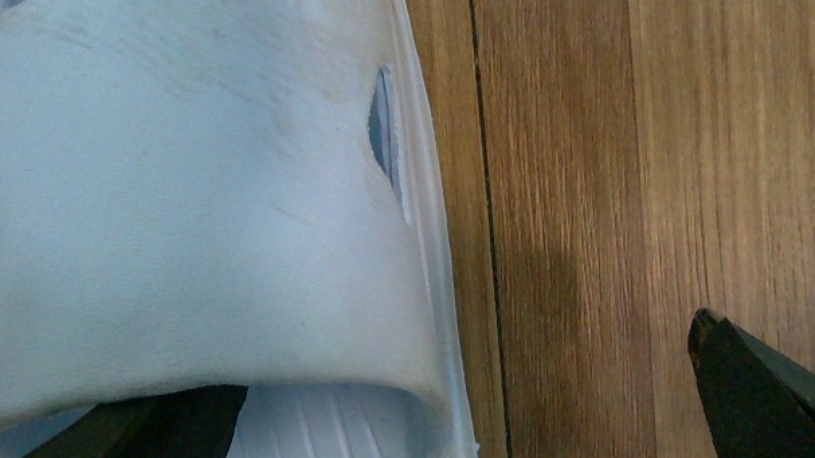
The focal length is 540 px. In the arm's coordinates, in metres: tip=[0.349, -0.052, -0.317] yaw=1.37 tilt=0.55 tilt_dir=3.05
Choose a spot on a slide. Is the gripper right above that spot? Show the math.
Slide: at (191, 188)
Spot straight below the gripper: (461, 297)
Offset right in the image ≈ -0.039 m
Offset up in the image ≈ 0.023 m
Image right, in the arm's axes = (cos(yaw), sin(yaw)) = (cos(1.37), sin(1.37)) = (0.199, 0.980)
Image up, in the arm's axes = (-sin(yaw), cos(yaw)) = (-0.980, 0.199)
Move = offset right · image right + offset up · image up = -0.039 · (0.199, 0.980) + 0.023 · (-0.980, 0.199) = (-0.030, -0.034) m
Target = tip + move = (0.349, -0.052) + (-0.030, -0.034) = (0.319, -0.086) m
Length of the move = √((-0.030)² + (-0.034)²) = 0.045 m
Lined up (within 0.02 m)? 0.045 ≥ 0.02, so no
